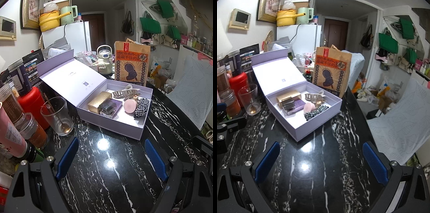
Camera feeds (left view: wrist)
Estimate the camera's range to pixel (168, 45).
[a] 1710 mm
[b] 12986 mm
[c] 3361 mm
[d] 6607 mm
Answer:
a
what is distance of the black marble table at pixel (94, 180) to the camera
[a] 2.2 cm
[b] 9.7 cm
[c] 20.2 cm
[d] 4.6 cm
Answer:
c
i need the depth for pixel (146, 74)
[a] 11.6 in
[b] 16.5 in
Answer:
b
